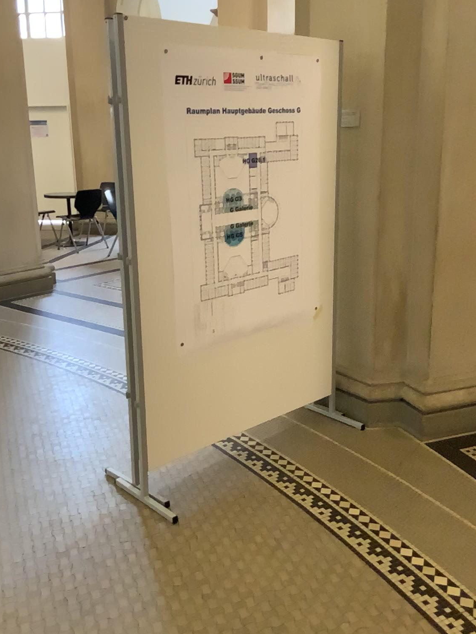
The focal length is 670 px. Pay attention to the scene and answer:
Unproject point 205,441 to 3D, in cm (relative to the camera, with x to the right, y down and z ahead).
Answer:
(-15, 58, 313)

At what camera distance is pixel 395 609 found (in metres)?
2.22

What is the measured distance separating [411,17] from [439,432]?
80.2 inches

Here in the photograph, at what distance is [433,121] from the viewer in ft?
10.6

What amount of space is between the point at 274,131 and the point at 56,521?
1907mm

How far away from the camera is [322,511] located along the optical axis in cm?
278

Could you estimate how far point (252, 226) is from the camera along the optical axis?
3.02m

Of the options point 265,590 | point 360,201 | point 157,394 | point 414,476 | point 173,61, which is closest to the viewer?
point 265,590

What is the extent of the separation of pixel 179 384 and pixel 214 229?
0.68 meters

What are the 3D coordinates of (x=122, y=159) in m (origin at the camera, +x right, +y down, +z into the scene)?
(-0.44, -0.60, 2.56)

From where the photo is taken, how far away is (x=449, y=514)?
273 cm

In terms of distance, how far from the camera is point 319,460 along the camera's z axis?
319cm

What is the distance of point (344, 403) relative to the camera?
3.65m

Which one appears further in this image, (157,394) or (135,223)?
(157,394)

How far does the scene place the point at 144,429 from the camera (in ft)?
9.21

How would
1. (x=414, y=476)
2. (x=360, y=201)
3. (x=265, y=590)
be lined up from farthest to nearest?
1. (x=360, y=201)
2. (x=414, y=476)
3. (x=265, y=590)

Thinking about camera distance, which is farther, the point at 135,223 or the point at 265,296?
the point at 265,296

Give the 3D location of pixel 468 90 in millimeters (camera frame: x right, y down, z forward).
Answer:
(1078, -1064, 3103)

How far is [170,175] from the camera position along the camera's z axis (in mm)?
2658

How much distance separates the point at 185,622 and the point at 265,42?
229cm

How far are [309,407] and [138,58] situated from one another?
78.8 inches

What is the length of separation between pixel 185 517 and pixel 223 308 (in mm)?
897

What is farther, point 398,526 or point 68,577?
point 398,526
